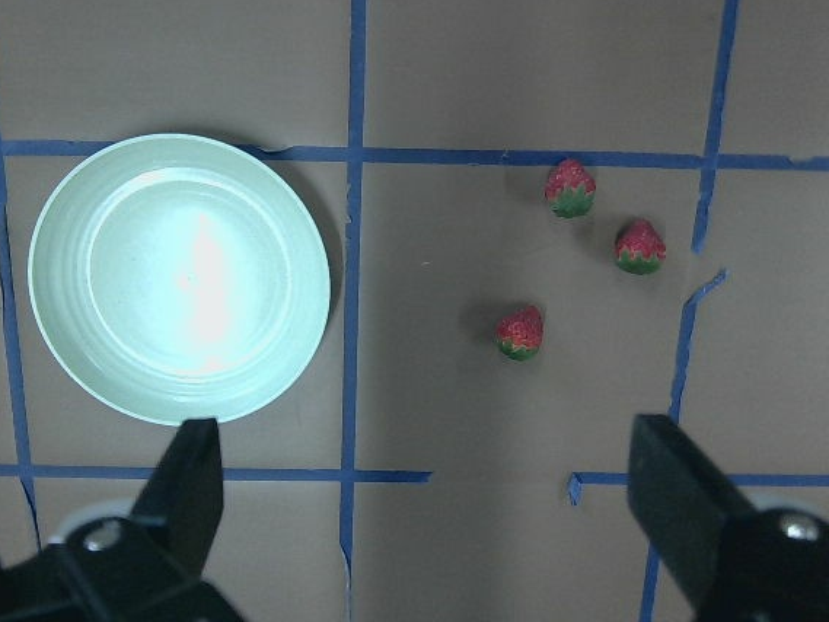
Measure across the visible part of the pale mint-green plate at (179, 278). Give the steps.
Physical span ≈ 19.4 cm
Edge pixels: (29, 278), (328, 278)
Span in pixels = 328 - 29 = 299 px
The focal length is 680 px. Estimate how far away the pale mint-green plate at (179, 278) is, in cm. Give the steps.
Distance = focal length × physical span / span in pixels = 680 × 19.4 / 299 = 44.1 cm
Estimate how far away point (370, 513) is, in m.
0.510
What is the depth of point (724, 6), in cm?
43.0
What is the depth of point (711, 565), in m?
0.109
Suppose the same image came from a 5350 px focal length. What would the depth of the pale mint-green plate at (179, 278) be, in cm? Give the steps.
Distance = focal length × physical span / span in pixels = 5350 × 19.4 / 299 = 347.1 cm
